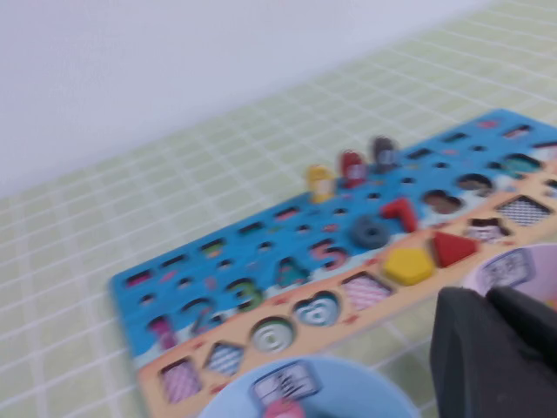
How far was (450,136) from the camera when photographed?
0.567 m

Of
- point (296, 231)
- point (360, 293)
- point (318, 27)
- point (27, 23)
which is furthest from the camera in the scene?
point (318, 27)

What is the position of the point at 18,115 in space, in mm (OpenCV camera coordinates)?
(-310, -118, 635)

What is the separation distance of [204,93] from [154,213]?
9.34 inches

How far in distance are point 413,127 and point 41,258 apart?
42.6 centimetres

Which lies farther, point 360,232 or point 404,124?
point 404,124

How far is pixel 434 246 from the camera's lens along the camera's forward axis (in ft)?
1.374

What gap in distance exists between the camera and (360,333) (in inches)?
14.47

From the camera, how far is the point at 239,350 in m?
0.379

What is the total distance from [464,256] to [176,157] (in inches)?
15.92

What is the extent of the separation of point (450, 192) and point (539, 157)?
0.304 feet

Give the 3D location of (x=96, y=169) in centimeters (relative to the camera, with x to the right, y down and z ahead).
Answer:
(-24.1, -6.0, 70.2)

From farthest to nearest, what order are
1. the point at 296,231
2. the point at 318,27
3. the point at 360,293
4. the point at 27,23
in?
the point at 318,27, the point at 27,23, the point at 296,231, the point at 360,293

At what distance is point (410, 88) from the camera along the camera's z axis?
2.293 ft

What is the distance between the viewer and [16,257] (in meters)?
0.558

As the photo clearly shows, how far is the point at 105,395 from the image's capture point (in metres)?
0.373

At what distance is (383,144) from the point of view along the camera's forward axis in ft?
1.747

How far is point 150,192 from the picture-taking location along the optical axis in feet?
2.021

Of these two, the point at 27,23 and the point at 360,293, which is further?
the point at 27,23

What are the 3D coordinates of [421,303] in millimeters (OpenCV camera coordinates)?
(101, 63, 379)

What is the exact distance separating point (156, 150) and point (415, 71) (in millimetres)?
375

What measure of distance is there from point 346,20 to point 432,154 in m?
0.350
